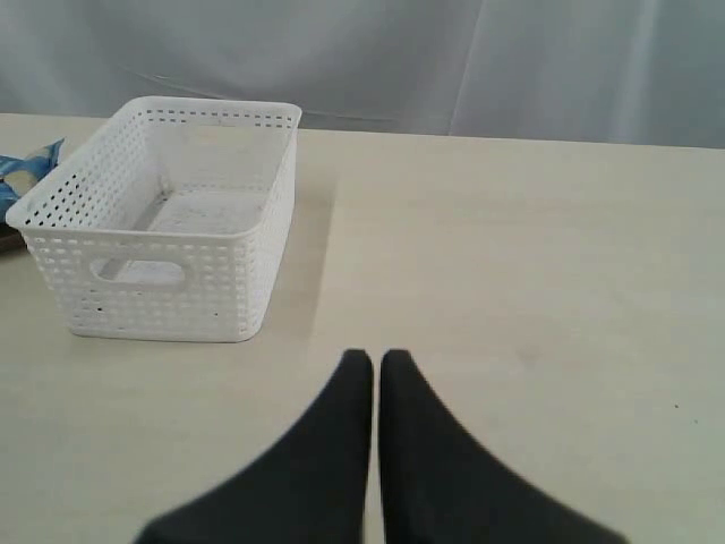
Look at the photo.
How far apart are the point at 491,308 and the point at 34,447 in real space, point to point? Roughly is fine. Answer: Just about 30 centimetres.
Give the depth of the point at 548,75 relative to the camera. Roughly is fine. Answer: Maybe 98 centimetres.
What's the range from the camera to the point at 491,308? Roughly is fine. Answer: Its depth is about 41 centimetres.
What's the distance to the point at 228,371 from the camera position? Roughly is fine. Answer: Maybe 35 centimetres.
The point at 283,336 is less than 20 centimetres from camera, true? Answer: no
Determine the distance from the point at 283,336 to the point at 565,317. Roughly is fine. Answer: I'd say 20 centimetres.
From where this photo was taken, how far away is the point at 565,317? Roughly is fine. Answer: Close to 41 centimetres.
